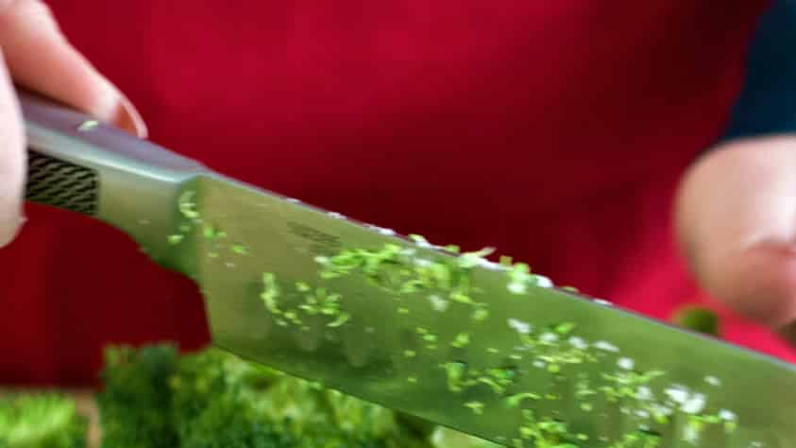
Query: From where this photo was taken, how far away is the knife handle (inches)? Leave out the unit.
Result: 14.7
